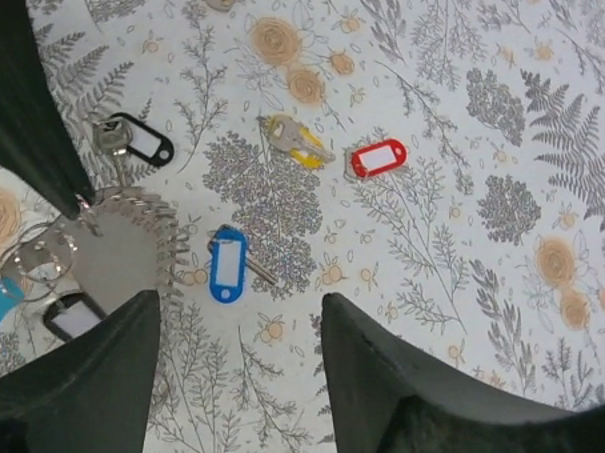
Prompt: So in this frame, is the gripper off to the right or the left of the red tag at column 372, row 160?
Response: Left

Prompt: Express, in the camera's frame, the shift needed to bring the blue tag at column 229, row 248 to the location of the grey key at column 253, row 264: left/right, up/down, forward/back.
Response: Right: 1.6 centimetres, down: 1.1 centimetres and forward: 0.3 centimetres

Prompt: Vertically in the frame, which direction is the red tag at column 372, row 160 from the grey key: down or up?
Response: Up

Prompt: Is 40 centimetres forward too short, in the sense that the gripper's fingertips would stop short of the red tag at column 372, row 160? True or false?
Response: False

